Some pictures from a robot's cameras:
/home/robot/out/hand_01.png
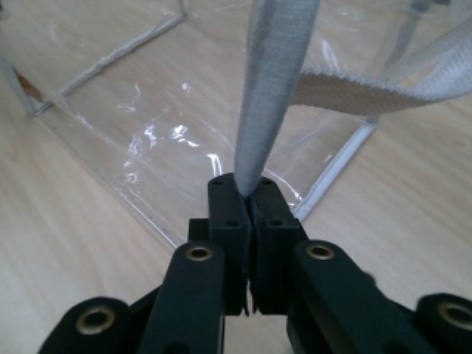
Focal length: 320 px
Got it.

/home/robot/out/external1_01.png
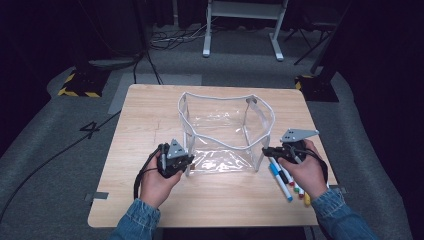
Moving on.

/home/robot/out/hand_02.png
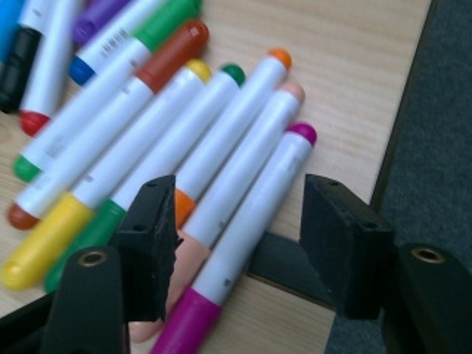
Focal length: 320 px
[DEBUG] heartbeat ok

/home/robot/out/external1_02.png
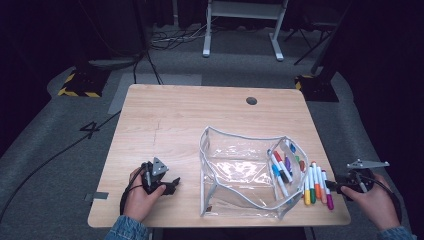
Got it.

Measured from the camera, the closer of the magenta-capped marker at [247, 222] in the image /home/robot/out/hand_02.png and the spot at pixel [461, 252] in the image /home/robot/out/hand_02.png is the magenta-capped marker at [247, 222] in the image /home/robot/out/hand_02.png.
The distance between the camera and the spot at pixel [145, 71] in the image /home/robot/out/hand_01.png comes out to 32 cm.
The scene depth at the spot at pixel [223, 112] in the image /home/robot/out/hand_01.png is 29 cm.
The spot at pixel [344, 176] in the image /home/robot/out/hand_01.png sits 27 cm from the camera.
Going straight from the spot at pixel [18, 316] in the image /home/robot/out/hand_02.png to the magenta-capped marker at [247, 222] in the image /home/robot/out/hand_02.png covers 10 cm.
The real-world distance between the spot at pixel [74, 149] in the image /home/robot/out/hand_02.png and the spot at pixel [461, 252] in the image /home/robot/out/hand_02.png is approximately 89 cm.
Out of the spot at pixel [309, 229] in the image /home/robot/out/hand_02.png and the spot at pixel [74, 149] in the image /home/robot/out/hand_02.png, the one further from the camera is the spot at pixel [74, 149] in the image /home/robot/out/hand_02.png.
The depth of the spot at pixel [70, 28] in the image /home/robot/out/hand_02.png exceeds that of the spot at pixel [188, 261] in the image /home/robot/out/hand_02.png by 3 cm.
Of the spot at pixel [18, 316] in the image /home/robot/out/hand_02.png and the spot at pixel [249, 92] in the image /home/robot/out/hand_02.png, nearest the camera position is the spot at pixel [18, 316] in the image /home/robot/out/hand_02.png.
